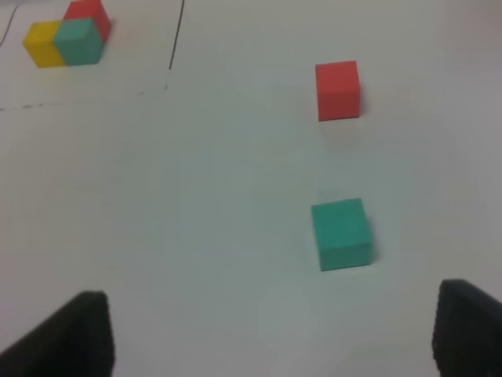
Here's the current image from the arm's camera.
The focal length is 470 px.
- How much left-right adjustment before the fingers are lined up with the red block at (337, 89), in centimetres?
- 8.1 centimeters right.
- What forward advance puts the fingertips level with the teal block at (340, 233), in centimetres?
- 22.6 centimeters.
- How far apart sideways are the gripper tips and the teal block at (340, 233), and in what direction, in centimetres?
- 6.7 centimeters right.
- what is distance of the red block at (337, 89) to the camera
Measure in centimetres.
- 45.2 centimeters.
